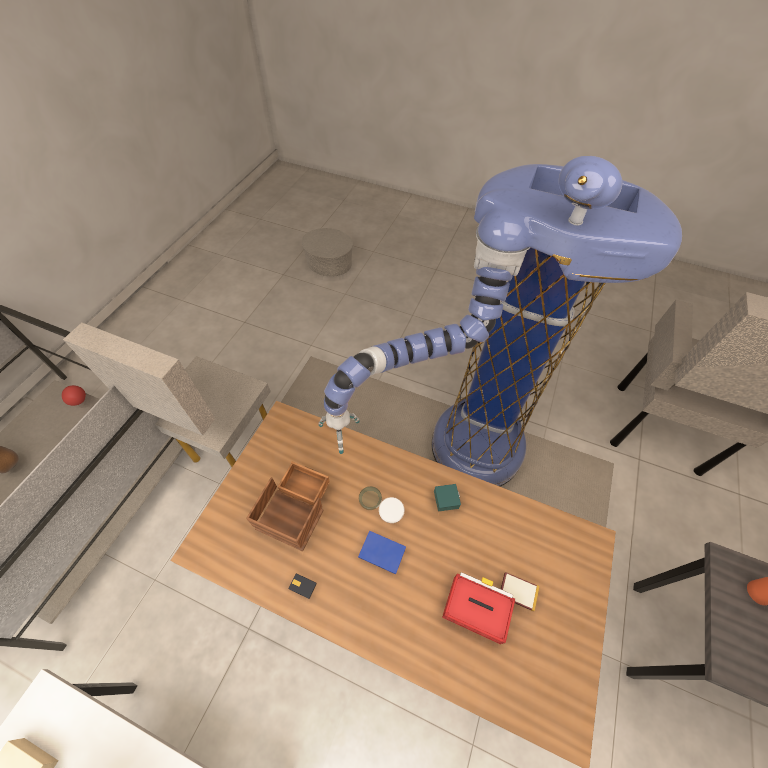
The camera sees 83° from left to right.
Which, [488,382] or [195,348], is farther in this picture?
[195,348]

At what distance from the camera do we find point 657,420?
296.2 cm

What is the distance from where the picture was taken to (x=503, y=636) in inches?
58.66

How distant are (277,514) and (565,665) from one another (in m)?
1.192

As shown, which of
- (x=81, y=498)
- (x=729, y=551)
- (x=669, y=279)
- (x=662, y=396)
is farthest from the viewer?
(x=669, y=279)

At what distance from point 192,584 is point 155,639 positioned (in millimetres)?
286

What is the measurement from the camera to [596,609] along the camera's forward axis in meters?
1.600

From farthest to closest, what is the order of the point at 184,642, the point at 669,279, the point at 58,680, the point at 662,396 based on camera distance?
the point at 669,279, the point at 662,396, the point at 184,642, the point at 58,680

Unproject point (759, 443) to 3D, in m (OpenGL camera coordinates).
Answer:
(2.024, -0.321, -2.318)

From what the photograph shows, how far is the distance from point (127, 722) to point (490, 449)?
6.422 feet

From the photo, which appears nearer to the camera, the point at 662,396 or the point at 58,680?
the point at 58,680

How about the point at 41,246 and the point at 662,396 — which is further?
the point at 41,246

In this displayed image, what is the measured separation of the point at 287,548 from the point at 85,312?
8.714 ft

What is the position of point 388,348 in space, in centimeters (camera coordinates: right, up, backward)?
(1.6, 12.4, -149.9)

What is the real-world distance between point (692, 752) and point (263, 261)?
416.4 cm

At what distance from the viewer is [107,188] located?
10.001 ft

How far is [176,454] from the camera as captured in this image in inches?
104.29

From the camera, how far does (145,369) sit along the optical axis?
162.4 cm

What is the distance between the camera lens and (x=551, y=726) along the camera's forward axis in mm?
1406

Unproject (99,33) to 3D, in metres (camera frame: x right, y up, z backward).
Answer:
(-1.765, 2.174, -2.669)

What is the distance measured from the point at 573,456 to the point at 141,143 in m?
3.784

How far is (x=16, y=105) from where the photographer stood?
239.6 cm

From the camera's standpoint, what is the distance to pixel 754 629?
1.624m
